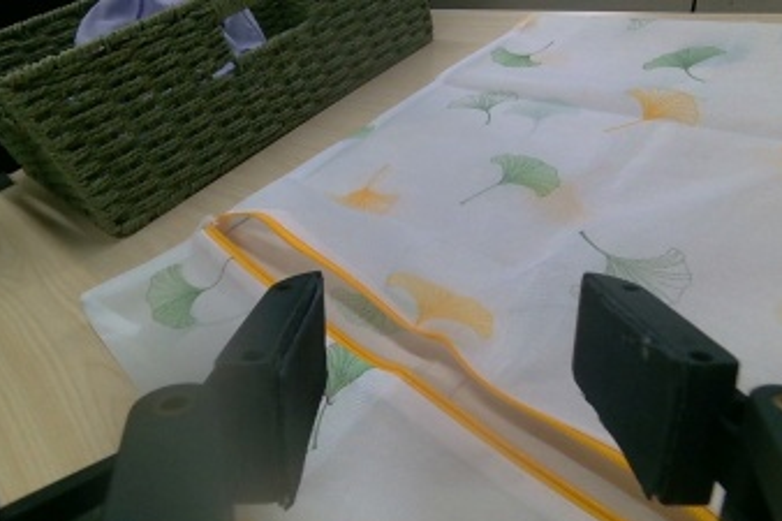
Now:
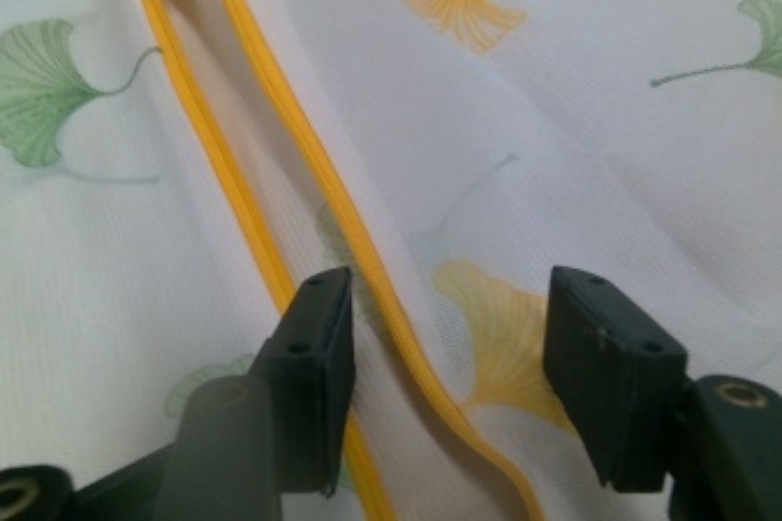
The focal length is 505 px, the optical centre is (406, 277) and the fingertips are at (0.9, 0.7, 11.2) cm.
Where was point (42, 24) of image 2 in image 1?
[167, 268]
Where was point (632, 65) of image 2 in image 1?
[450, 199]
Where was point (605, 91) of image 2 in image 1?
[441, 212]
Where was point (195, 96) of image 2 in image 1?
[255, 272]
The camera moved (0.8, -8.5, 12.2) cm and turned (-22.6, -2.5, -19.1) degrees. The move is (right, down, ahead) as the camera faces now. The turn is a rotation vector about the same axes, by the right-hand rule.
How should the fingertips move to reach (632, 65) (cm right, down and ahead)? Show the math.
Match in image 1: (450, 199)
Lens distortion: small
Corrected for the turn = (450, 199) rotated by (22.6, 2.5, 19.1) degrees = (544, -1)
Parallax in x = 544 − 632 = -88 px
Pixels from centre = 544 − 406 = 138 px
Depth = (focal length × move right − pixels from centre × move ahead) / parallax = (505 × 0.8 − 138 × 12.2) / (-88) = (404 − 1683.6) / (-88) = -1279.6 / (-88) = 14.5 cm
Right of the camera = (x − centre x) × depth / focal length = (632 − 406) × 14.5 / 505 = 6.5 cm
Down from the camera = (y − centre y) × depth / focal length = (65 − 277) × 14.5 / 505 = -6.1 cm
From the fingertips = (right, down, depth) − fingertips = (6.5, -6.1, 14.5) − (0.9, 0.7, 11.2) = (5.6, -6.8, 3.3) cm
If I closed now, would that point be between the fingertips? no
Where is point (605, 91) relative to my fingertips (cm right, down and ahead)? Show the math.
Match in image 1: (441, 212)
Lens distortion: small
Corrected for the turn = (441, 212) rotated by (22.6, 2.5, 19.1) degrees = (528, 12)
Parallax in y = 12 − 91 = -79 px
Pixels from centre = 12 − 277 = -265 px
Depth = (focal length × move down − pixels from centre × move ahead) / parallax = (505 × (-8.5) − (-265) × 12.2) / (-79) = (-4292.5 − (-3233)) / (-79) = -1059.5 / (-79) = 13.4 cm
Right of the camera = (x − centre x) × depth / focal length = (605 − 406) × 13.4 / 505 = 5.3 cm
Down from the camera = (y − centre y) × depth / focal length = (91 − 277) × 13.4 / 505 = -4.9 cm
From the fingertips = (right, down, depth) − fingertips = (5.3, -4.9, 13.4) − (0.9, 0.7, 11.2) = (4.4, -5.6, 2.2) cm
If I closed now, would that point be between the fingertips? no
